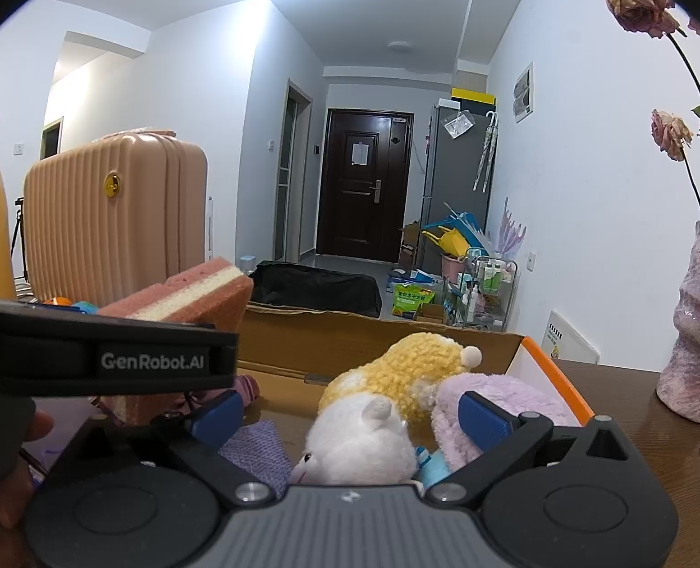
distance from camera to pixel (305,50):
3.19 m
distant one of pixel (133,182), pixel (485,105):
Pixel (485,105)
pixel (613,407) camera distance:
0.27 m
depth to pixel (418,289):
2.52 m
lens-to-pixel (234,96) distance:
2.31 m
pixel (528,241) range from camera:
1.61 m
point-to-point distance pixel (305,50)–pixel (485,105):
2.16 m
